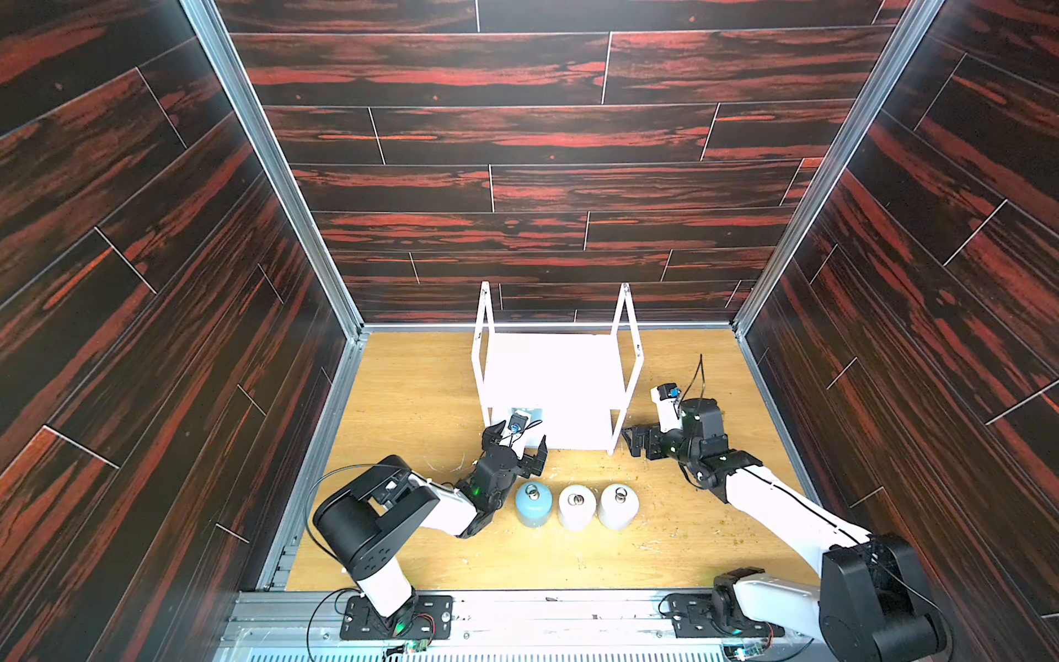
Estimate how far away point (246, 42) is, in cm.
71.8
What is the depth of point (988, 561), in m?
0.590
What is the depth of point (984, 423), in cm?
59.2
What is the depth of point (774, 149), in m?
0.855
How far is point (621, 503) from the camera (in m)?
0.809
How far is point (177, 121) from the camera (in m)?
0.642
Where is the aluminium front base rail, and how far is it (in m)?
(249, 626), 0.743 m
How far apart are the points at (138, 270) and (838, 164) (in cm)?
127.8
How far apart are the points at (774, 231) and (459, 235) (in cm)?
78.1
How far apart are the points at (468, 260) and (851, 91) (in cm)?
86.9
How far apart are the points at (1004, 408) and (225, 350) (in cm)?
123.6
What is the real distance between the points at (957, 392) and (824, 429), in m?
0.306
